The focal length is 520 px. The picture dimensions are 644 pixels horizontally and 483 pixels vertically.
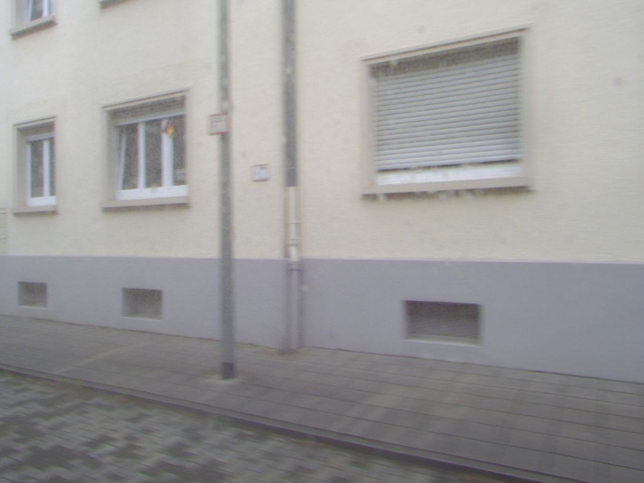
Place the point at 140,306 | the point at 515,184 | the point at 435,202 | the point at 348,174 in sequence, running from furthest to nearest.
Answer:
the point at 140,306 > the point at 348,174 > the point at 435,202 > the point at 515,184

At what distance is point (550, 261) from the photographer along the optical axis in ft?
17.3

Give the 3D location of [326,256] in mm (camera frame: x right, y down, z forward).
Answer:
(49, 174, 6426)

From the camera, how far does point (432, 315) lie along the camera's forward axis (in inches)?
236

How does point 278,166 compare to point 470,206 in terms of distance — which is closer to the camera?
point 470,206

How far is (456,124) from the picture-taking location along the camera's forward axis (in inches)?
229

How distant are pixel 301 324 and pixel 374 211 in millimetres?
1622

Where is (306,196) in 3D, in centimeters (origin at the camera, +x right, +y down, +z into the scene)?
(-19, -55, 653)

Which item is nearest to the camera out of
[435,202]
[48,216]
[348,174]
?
[435,202]

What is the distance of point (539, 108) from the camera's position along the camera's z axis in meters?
5.32

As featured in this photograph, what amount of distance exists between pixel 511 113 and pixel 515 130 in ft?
0.56

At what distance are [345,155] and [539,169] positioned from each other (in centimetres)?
212

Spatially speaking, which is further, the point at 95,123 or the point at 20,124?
the point at 20,124

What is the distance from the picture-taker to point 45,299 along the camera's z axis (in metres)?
8.93

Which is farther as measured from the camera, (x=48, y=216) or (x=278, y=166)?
(x=48, y=216)

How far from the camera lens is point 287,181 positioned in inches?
257

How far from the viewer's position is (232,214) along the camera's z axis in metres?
5.18

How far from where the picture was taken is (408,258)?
5.94m

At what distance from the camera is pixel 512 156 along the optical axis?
18.3 feet

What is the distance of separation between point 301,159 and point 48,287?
204 inches

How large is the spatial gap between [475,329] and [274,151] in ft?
10.1

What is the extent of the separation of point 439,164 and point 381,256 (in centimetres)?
119

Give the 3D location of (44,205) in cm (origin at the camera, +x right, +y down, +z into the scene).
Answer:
(-492, -61, 894)
